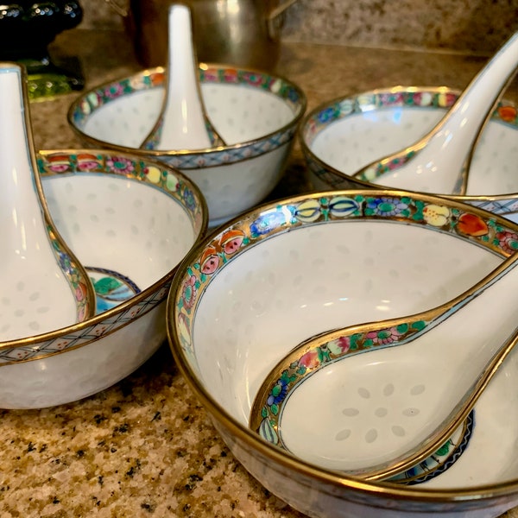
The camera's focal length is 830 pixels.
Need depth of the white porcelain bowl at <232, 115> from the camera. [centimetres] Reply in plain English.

From the look of it, the white porcelain bowl at <232, 115> is 43.3 cm from the camera.

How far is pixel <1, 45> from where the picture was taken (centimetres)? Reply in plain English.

Pixel <1, 45> lies at roughly 46.7 cm from the camera.

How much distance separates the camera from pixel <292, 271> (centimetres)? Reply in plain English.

From where the picture was taken, pixel <292, 271> is about 32.7 cm away.

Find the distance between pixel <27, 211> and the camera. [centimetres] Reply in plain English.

Pixel <27, 211> is at a depth of 35.2 cm.

